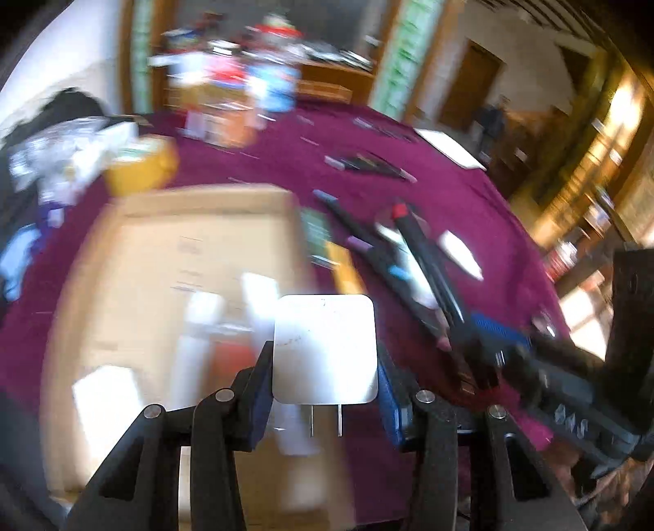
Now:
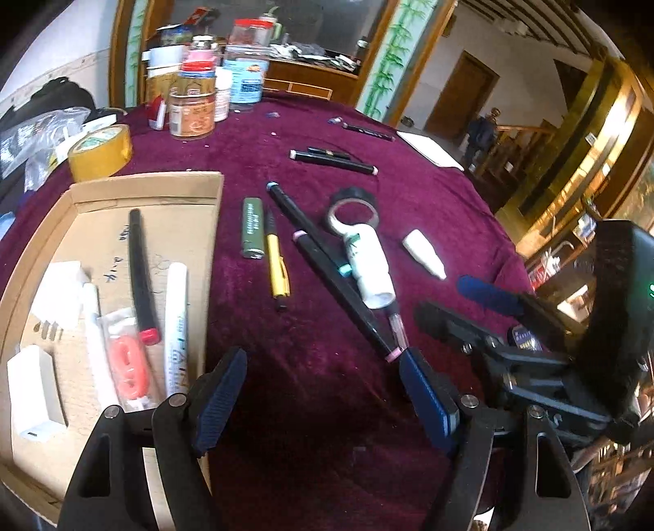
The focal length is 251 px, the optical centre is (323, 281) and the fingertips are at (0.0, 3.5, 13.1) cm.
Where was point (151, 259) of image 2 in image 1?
[226, 271]
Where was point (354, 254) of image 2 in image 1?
[406, 260]
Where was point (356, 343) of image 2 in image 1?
[417, 337]
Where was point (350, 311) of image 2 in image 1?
[409, 310]
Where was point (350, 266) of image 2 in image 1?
[402, 270]
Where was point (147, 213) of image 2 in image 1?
[210, 226]
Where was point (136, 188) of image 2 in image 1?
[196, 202]
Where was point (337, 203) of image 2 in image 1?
[381, 211]
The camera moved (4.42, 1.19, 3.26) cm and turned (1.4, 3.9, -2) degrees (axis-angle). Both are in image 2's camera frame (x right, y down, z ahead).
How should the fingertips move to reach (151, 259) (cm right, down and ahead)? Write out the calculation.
In image 1: (226, 271)
Lens distortion: too large to triangulate
Estimated depth ≈ 17.9 cm
Right of the camera ≈ -14.8 cm
Down from the camera ≈ -1.9 cm
From the fingertips = (right, down, depth) − fingertips = (-14.8, -1.9, 17.9) − (0.0, 3.5, 13.1) = (-14.8, -5.4, 4.8) cm
Between the fingers? no
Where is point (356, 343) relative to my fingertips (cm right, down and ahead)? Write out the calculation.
In image 1: (417, 337)
Lens distortion: too large to triangulate
Estimated depth ≈ 20.1 cm
Right of the camera = (x − centre x) × depth / focal length = (356 − 323) × 20.1 / 251 = 2.6 cm
Down from the camera = (y − centre y) × depth / focal length = (343 − 281) × 20.1 / 251 = 5.0 cm
From the fingertips = (right, down, depth) − fingertips = (2.6, 5.0, 20.1) − (0.0, 3.5, 13.1) = (2.6, 1.5, 7.0) cm
Between the fingers? no
